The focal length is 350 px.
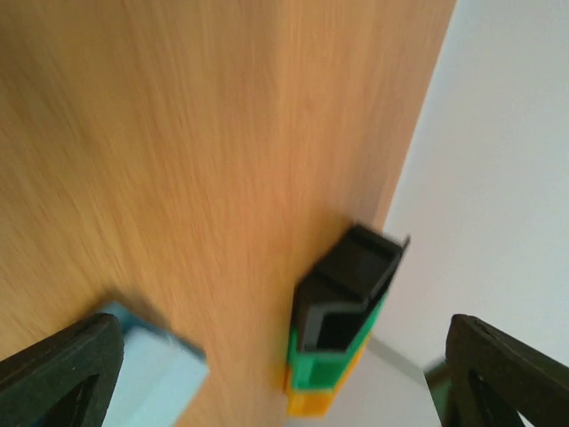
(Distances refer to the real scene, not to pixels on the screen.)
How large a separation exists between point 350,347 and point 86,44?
0.458 m

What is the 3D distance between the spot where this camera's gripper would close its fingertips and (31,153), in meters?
0.105

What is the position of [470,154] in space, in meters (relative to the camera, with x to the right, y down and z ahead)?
(0.300, -0.090, 0.548)

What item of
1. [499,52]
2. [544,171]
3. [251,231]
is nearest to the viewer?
[251,231]

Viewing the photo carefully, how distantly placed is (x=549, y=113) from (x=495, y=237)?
224 mm

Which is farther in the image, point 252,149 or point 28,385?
point 252,149

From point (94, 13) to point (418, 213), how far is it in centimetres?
64.6

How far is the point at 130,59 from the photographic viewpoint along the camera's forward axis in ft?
0.436

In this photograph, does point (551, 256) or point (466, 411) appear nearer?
point (466, 411)

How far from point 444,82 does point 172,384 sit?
52.6 cm

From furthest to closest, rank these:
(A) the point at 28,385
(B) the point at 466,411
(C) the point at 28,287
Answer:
1. (C) the point at 28,287
2. (B) the point at 466,411
3. (A) the point at 28,385

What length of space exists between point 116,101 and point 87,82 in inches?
0.53

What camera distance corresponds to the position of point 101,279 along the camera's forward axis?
170 mm

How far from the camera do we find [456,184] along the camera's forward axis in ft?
1.935

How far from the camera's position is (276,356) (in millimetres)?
486

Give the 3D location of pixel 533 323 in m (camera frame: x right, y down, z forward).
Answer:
(0.464, 0.207, 0.634)

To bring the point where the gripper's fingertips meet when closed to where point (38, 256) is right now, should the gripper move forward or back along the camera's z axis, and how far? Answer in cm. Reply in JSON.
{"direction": "forward", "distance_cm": 4.3}

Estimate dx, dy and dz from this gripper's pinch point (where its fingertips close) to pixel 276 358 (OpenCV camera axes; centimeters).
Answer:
(-0.9, 17.6, 39.8)

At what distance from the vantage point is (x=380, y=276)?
0.427 metres

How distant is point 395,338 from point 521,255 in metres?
0.441

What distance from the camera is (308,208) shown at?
1.123 feet

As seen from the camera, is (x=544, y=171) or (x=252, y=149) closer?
(x=252, y=149)

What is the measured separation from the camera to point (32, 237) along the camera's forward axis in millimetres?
133

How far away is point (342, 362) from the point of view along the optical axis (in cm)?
57.4

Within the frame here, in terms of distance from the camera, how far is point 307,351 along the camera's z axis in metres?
0.454

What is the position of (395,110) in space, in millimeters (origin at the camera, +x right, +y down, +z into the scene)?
(141, -124, 430)

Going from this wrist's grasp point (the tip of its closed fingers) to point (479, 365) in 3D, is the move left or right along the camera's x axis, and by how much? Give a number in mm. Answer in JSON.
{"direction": "right", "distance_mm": 45}
